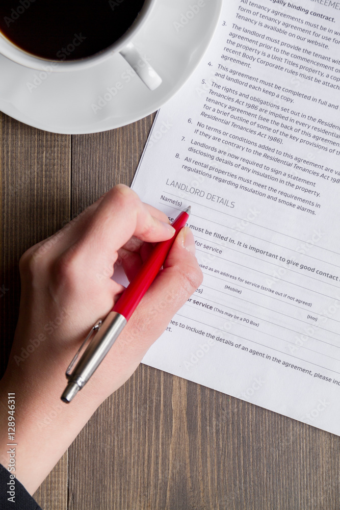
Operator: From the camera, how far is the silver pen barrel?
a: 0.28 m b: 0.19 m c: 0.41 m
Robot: a
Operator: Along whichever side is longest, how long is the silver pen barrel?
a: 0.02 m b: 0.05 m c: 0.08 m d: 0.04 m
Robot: b
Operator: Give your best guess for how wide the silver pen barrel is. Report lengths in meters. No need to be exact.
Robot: 0.01 m
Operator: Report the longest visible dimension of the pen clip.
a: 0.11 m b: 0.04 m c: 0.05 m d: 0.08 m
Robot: b
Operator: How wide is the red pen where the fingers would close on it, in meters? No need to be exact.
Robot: 0.01 m
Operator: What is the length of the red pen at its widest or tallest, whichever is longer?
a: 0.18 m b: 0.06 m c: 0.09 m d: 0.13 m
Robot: d
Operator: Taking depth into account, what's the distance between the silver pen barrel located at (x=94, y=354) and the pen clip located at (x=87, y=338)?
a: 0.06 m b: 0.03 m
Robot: b
